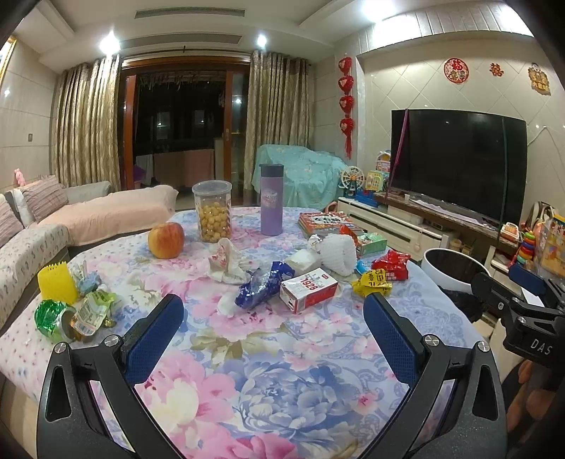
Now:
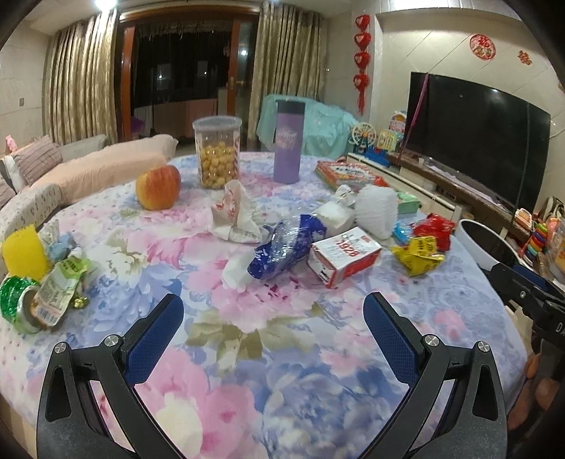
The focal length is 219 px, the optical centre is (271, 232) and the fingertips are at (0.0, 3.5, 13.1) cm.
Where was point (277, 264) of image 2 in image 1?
[253, 296]
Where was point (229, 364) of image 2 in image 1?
[219, 361]
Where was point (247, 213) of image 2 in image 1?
[234, 262]
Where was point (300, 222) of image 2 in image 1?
[272, 267]
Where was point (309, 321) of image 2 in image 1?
[277, 335]
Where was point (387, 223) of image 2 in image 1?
[348, 262]
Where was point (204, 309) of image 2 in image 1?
[204, 328]
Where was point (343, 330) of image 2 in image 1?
[301, 341]
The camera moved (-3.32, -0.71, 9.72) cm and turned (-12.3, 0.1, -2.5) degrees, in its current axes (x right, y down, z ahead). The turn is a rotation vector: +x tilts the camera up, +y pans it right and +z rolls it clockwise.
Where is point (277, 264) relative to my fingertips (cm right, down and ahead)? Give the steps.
Match in image 1: (253, 296)
Lens distortion: small
Without the rotation = (253, 296) rotated by (12.3, -0.1, 2.5) degrees = (252, 246)
Parallax in x = 252 - 277 = -25 px
Pixels from centre = 252 - 271 = -19 px
Depth = (focal length · move right - pixels from centre · move ahead) / parallax = (219 · (-3.32) - (-19) · 9.72) / (-25) = (-727.08 - (-184.68)) / (-25) = -542.4 / (-25) = 21.7 cm
Right of the camera = (x - centre x) · depth / focal length = (277 - 271) · 21.7 / 219 = 0.6 cm
Down from the camera = (y - centre y) · depth / focal length = (264 - 232) · 21.7 / 219 = 3.2 cm
From the fingertips = (right, down, depth) - fingertips = (0.6, 3.2, 21.7) - (0.0, 3.5, 13.1) = (0.6, -0.3, 8.6) cm
Would the fingertips close on that exact spot? no
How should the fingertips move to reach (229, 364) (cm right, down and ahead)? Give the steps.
Match in image 1: (219, 361)
Lens distortion: too large to triangulate
Depth by eye ≈ 15.1 cm
Right of the camera ≈ -3.5 cm
Down from the camera ≈ 10.7 cm
From the fingertips = (right, down, depth) - fingertips = (-3.5, 10.7, 15.1) - (0.0, 3.5, 13.1) = (-3.5, 7.2, 2.0) cm
Would the fingertips close on that exact spot? no
